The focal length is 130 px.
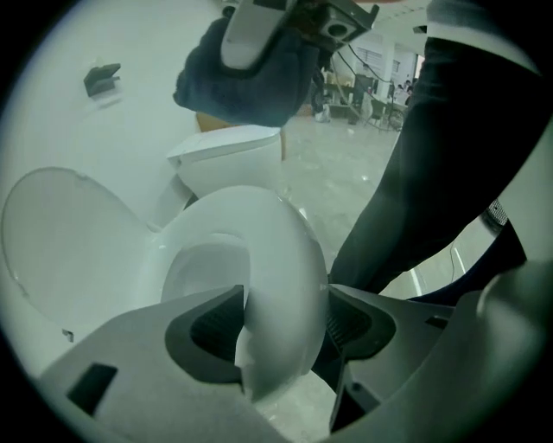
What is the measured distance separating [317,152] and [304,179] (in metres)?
0.603

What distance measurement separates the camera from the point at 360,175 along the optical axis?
1139 mm

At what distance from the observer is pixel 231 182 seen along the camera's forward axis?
76.2cm

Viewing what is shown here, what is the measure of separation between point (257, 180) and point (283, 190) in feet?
0.992

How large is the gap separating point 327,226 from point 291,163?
835 mm

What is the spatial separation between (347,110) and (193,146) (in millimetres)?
3577

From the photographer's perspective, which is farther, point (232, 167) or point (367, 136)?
point (367, 136)

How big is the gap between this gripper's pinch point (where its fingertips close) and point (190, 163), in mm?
813

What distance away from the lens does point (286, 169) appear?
1.233m

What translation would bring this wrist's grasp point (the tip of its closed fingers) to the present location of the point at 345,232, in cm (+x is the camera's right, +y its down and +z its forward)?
(39.1, 1.3, 66.1)

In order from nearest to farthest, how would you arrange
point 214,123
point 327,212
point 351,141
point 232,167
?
point 232,167
point 327,212
point 214,123
point 351,141

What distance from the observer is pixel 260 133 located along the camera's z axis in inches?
25.73

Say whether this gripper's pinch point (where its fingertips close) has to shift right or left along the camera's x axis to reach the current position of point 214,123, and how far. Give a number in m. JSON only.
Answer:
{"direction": "left", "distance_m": 0.638}

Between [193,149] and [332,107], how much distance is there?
333.4cm

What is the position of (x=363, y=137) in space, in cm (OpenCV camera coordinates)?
(144.7, -149.8, 185.2)

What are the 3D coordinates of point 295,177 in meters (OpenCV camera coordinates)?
(0.123, -0.396, 1.139)

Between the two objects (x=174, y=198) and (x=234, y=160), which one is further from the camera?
(x=174, y=198)

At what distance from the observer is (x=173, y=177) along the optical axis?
2.517 ft

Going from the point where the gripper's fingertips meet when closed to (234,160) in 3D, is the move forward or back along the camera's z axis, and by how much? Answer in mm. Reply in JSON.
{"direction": "forward", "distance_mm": 537}

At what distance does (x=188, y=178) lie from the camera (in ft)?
2.280

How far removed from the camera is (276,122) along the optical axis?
2.70 inches

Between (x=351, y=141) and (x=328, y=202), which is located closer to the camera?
(x=328, y=202)

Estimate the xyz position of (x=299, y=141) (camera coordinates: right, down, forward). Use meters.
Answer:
(0.255, -1.139, 1.676)

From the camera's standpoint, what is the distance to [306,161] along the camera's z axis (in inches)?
51.73

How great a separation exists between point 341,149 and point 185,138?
1.749 meters

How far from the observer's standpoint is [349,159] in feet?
4.364

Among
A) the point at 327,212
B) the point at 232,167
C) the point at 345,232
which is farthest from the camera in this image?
the point at 327,212
